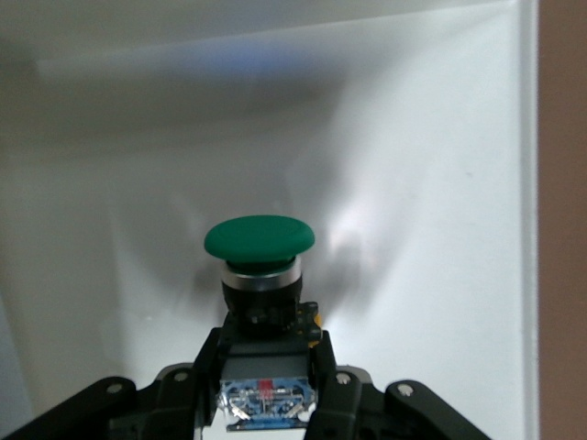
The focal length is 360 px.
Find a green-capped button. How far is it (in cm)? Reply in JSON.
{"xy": [253, 238], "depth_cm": 12.3}
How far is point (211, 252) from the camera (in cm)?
12.4
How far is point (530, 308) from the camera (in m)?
0.184
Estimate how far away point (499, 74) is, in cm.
16.5
